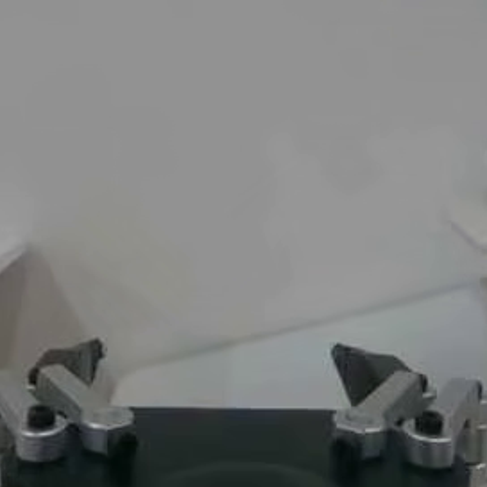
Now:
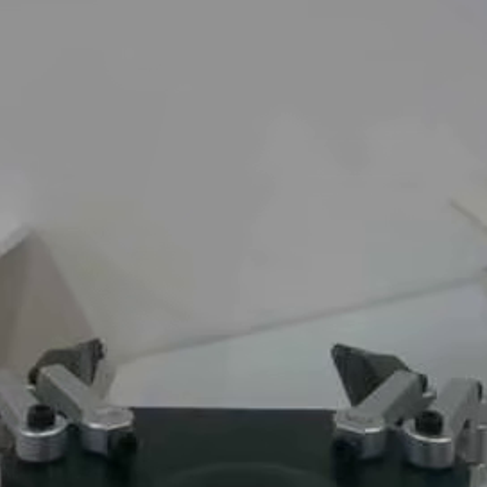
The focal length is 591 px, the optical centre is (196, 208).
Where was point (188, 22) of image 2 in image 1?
[180, 36]
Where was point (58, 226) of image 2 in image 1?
[55, 241]
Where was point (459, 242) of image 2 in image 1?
[453, 248]
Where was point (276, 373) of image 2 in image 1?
[276, 383]
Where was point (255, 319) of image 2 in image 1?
[253, 328]
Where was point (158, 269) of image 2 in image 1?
[156, 281]
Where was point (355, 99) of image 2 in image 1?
[347, 109]
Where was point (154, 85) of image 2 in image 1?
[148, 99]
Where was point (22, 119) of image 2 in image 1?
[17, 135]
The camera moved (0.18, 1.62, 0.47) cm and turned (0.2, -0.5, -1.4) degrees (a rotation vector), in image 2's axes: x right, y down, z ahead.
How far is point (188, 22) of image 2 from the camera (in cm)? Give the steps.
Match in image 1: (180, 36)
Lens distortion: small
Without the rotation = (180, 36) rotated by (-0.2, 0.5, 1.4) degrees = (189, 38)
Parallax in y = 38 − 22 = 16 px
Pixels from centre = 38 − 208 = -170 px
Depth = (focal length × move down − pixels from centre × move ahead) / parallax = (591 × 1.62 − (-170) × 0.47) / 16 = (957.42 − (-79.9)) / 16 = 1037.32 / 16 = 64.8 cm
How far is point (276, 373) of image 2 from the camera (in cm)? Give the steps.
Match in image 1: (276, 383)
Lens distortion: small
Without the rotation = (276, 383) rotated by (-0.2, 0.5, 1.4) degrees = (277, 387)
Parallax in y = 387 − 373 = 14 px
Pixels from centre = 387 − 208 = 179 px
Depth = (focal length × move down − pixels from centre × move ahead) / parallax = (591 × 1.62 − 179 × 0.47) / 14 = (957.42 − 84.13) / 14 = 873.29 / 14 = 62.4 cm
